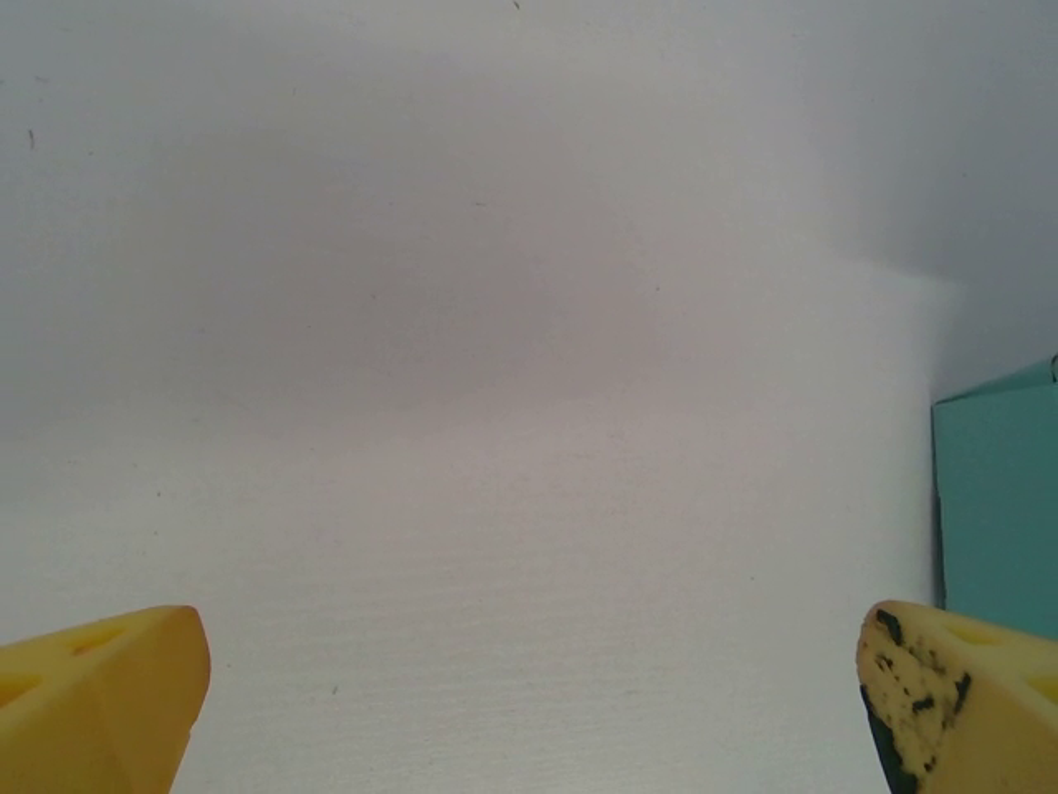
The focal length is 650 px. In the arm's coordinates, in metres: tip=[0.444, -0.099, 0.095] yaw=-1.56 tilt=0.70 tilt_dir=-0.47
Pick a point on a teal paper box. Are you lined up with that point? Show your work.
Teal paper box: at (997, 429)
Spot straight below the gripper: (423, 574)
Gap right in the image ≈ 0.175 m
Gap up in the image ≈ 0.041 m
Image right, in the arm's axes = (cos(yaw), sin(yaw)) = (cos(-1.56), sin(-1.56)) = (0.011, -1.000)
Image up, in the arm's axes = (-sin(yaw), cos(yaw)) = (1.000, 0.011)
Move = gap right × image right + gap up × image up = 0.175 × (0.011, -1.000) + 0.041 × (1.000, 0.011) = (0.043, -0.175) m
New position = tip + move = (0.444, -0.099) + (0.043, -0.175) = (0.487, -0.274) m
Distance to move = √(0.043² + (-0.175)²) = 0.180 m
Lined up (within 0.02 m)? 0.180 ≥ 0.02, so no
